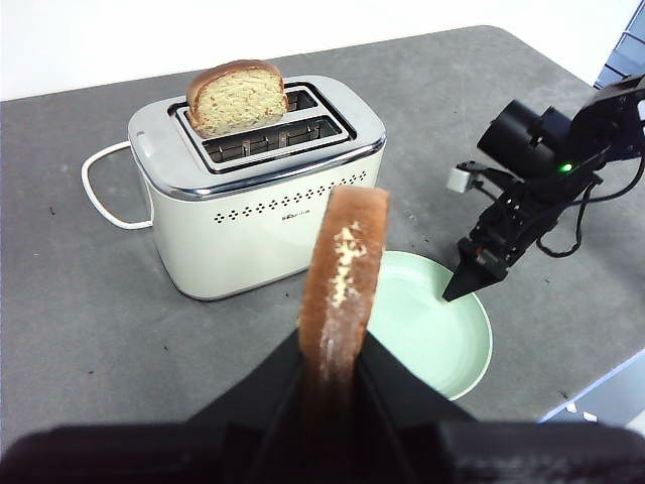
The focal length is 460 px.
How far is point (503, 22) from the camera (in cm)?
119.5
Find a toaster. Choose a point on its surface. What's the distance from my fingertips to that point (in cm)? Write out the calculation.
Where the fingertips would meet: pixel (329, 335), depth: about 13.3 cm
Toaster: pixel (257, 193), depth: about 40.9 cm
Ahead = object depth - fingertip depth = 40.9 - 13.3 = 27.6 cm
Right of the fingertips: about -6.5 cm
Down from the fingertips: about -7.1 cm
Total distance = sqrt(ahead^2 + right^2 + down^2) = sqrt(27.6^2 + (-6.5)^2 + (-7.1)^2) = 29.2 cm
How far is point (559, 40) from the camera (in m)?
1.382
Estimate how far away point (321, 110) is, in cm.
48.8
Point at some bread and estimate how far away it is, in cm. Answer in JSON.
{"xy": [345, 273], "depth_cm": 9.9}
